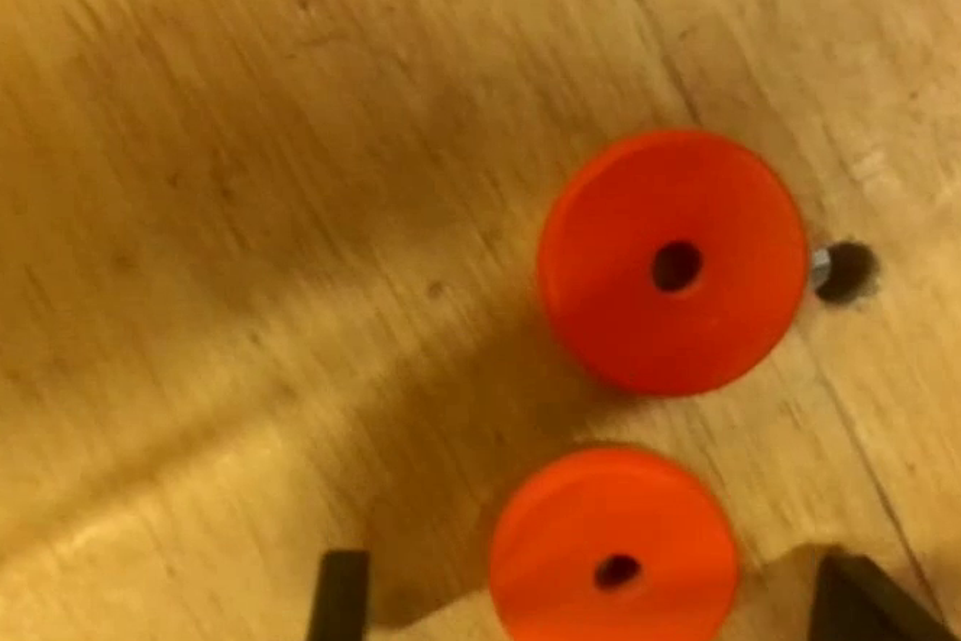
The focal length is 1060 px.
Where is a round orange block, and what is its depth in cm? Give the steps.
Pixel: (612, 556)
Opposite edges: (489, 565), (737, 565)
Span in the image = 737 - 489 = 248 px
Actual span ≈ 3.7 cm
Depth = focal length * actual span / span in the image = 1060 * 3.7 / 248 = 15.8 cm
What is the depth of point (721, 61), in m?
0.147
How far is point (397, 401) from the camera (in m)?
0.163
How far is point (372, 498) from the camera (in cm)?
16.8
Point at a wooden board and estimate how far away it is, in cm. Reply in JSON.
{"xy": [99, 197], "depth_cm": 15.7}
